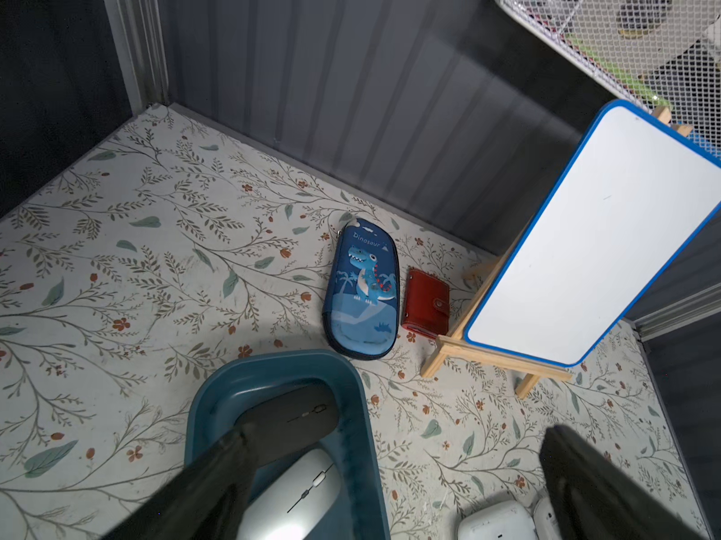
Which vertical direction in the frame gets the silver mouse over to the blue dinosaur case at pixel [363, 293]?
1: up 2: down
1: up
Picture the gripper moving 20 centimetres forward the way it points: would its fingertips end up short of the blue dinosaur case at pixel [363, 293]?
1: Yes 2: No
1: Yes
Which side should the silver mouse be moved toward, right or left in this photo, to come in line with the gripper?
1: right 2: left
1: right
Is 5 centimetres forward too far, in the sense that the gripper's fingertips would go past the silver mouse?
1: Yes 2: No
2: No
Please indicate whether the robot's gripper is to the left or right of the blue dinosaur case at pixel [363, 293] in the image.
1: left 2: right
2: right
